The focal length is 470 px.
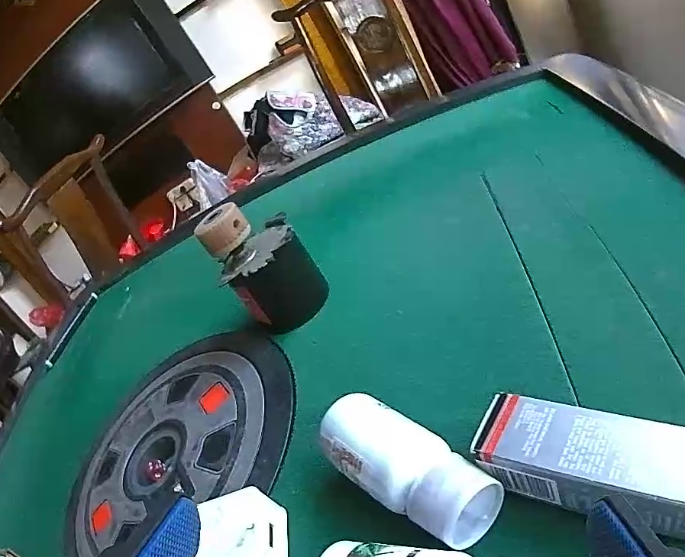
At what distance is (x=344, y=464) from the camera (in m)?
0.18

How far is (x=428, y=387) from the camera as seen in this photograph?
22.2 cm

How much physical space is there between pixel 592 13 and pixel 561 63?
133.9 centimetres

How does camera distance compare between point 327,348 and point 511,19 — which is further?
point 511,19

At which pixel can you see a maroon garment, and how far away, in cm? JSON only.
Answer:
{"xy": [448, 11], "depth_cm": 93.8}

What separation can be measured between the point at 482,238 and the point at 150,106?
2.14m

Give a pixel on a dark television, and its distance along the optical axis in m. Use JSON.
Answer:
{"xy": [94, 76], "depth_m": 1.877}

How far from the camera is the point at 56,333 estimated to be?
0.69 metres

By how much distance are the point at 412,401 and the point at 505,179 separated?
0.675 feet

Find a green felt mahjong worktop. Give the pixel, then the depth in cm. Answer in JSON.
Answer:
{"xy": [553, 261], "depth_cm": 24.6}

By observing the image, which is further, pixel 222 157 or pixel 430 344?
pixel 222 157

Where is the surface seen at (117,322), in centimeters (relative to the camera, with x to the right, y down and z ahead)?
(-28.9, 4.6, 55.0)

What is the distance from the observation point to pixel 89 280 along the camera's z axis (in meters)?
2.51

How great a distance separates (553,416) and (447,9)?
105.1cm

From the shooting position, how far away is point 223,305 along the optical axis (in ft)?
1.34

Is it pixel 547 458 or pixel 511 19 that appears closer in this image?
pixel 547 458

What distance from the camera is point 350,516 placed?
186 millimetres

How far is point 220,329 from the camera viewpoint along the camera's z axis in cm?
37.6

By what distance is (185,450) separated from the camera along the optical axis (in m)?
0.28

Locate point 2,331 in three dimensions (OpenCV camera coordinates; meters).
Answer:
(-1.453, 0.148, 1.608)
